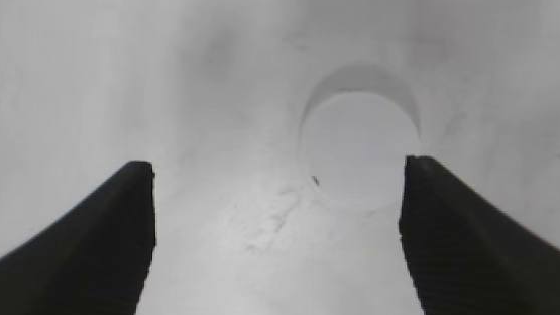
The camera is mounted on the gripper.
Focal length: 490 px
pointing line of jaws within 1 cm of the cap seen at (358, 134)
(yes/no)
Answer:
no
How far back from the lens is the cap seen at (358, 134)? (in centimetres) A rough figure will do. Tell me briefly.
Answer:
The cap seen at (358, 134) has a depth from the camera of 15 cm.
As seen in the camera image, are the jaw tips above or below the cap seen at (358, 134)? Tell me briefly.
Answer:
In the camera image, the jaw tips are below the cap seen at (358, 134).
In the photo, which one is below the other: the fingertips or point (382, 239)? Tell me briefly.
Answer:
In the photo, point (382, 239) is below the fingertips.
